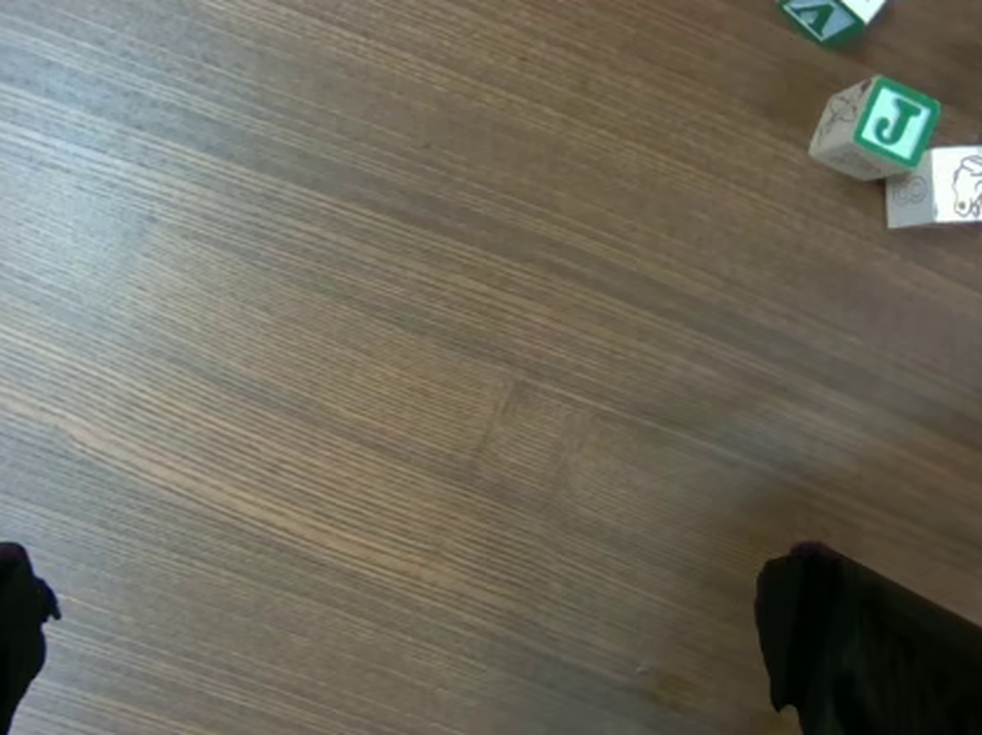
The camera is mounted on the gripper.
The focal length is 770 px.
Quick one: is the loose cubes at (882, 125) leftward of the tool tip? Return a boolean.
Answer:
false
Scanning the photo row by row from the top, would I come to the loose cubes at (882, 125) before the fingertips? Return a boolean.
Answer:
true
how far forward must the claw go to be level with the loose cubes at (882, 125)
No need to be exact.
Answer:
24 centimetres
